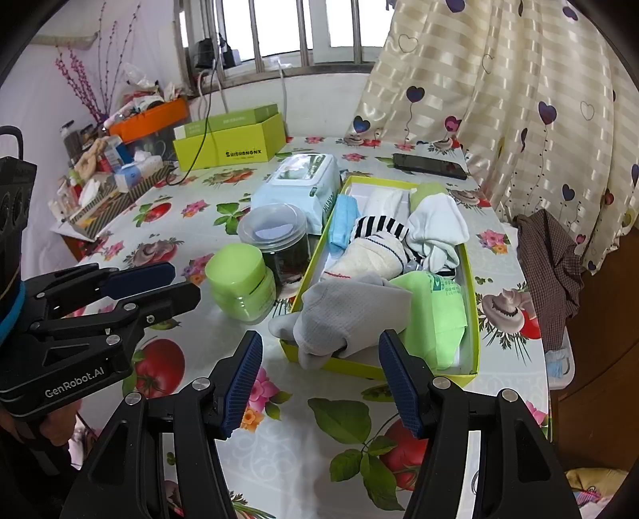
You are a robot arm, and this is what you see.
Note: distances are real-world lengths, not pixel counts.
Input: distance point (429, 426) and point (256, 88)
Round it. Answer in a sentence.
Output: The direct distance between point (429, 426) and point (256, 88) works out to 79 centimetres.
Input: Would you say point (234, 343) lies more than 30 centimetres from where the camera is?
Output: nope
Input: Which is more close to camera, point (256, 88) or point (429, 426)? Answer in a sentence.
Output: Checking point (256, 88) against point (429, 426), the one with less depth is point (429, 426).
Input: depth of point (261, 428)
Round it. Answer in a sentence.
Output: Relative to the camera, point (261, 428) sits at a depth of 16 centimetres.
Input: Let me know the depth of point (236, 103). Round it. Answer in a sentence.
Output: Relative to the camera, point (236, 103) sits at a depth of 60 centimetres.
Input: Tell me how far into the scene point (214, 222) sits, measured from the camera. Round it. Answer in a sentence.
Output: Point (214, 222) sits 36 centimetres from the camera.
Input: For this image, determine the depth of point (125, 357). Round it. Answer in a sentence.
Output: The camera is separated from point (125, 357) by 8 centimetres.
